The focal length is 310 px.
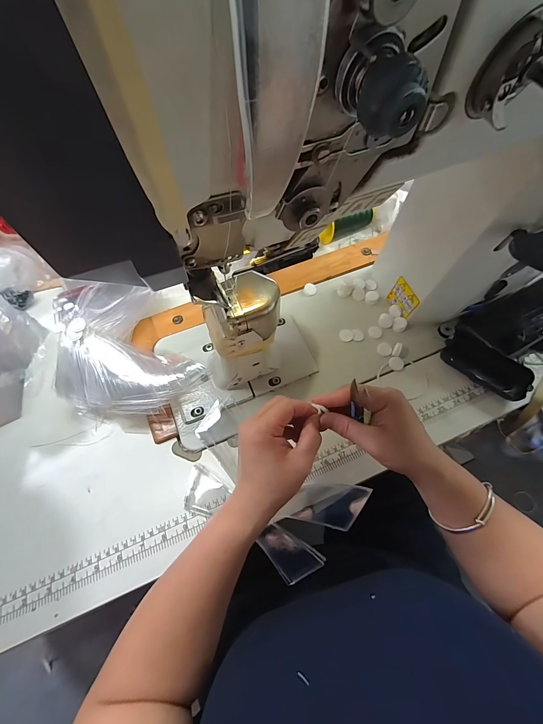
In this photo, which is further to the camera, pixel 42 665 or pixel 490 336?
pixel 42 665

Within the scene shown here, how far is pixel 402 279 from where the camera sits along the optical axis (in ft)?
1.46

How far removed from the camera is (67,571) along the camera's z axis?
34.9 cm

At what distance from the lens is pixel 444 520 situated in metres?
0.32

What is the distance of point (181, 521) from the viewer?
1.212 ft

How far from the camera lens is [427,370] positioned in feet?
1.47

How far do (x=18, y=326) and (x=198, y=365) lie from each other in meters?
0.29

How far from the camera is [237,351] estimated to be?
1.077 ft

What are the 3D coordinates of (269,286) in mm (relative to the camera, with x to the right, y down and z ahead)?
(-2, -72, 294)

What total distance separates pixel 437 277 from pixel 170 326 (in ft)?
1.24

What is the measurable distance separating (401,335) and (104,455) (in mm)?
453

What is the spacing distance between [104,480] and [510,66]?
49.0 cm

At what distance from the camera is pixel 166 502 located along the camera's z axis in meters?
0.38

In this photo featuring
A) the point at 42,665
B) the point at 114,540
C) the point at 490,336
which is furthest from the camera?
the point at 42,665

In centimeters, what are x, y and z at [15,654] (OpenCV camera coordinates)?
(-68.7, 78.5, 84.2)

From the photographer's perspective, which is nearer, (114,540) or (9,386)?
(114,540)

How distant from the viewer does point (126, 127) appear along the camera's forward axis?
10.3 cm

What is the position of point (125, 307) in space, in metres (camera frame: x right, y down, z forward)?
(-0.209, -0.078, 0.440)

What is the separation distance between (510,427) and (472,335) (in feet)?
0.50

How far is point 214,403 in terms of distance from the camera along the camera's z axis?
424mm

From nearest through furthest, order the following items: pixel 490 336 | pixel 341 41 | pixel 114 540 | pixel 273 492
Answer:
pixel 341 41, pixel 273 492, pixel 114 540, pixel 490 336

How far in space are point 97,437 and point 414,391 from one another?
0.44 metres

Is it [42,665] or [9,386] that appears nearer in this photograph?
[9,386]
